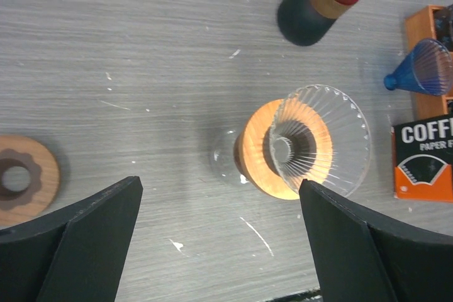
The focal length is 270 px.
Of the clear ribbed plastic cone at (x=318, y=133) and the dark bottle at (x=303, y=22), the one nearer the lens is the clear ribbed plastic cone.
